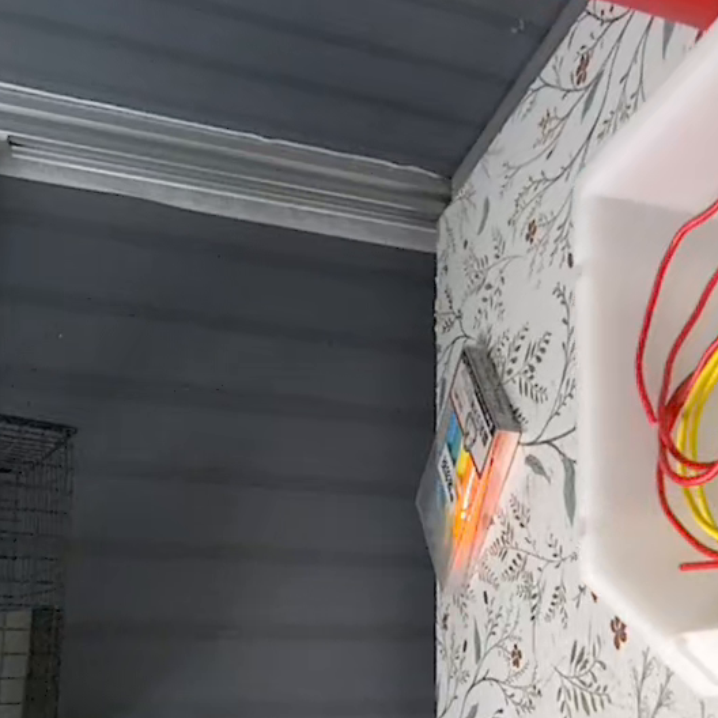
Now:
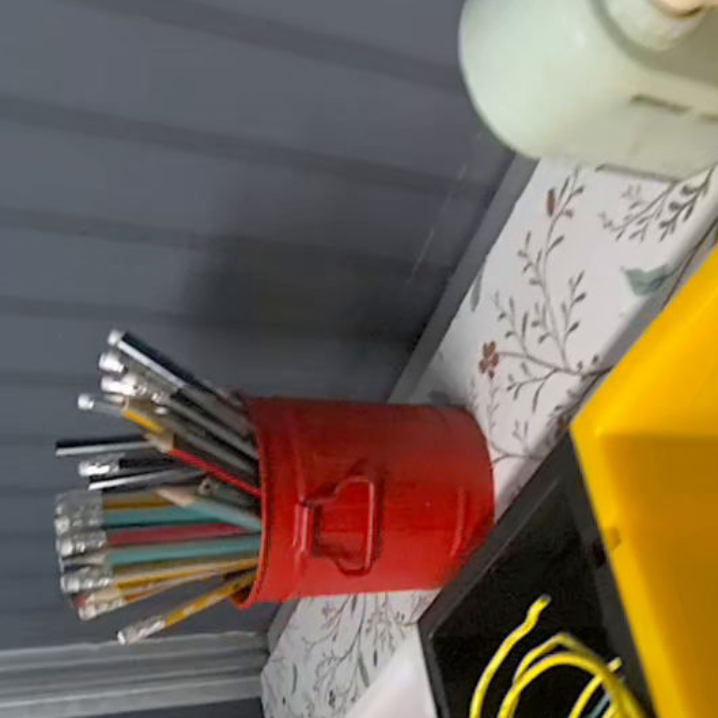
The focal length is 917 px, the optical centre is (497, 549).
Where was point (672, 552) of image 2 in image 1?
out of view
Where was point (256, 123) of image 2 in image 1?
out of view
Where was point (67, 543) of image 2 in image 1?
out of view
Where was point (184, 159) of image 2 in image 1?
out of view
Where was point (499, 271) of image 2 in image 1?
out of view
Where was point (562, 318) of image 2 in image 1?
out of view
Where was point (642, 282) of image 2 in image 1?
out of view
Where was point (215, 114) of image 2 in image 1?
out of view
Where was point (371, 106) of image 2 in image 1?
out of view
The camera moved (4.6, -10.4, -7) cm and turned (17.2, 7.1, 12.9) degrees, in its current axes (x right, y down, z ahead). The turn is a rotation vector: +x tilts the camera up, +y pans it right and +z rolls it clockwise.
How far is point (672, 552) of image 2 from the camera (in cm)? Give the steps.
Match in image 1: out of view, so can't triangulate
Depth by eye ≈ 22.7 cm
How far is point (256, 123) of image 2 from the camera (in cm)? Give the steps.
Match in image 1: out of view, so can't triangulate
Depth by eye ≈ 40.7 cm
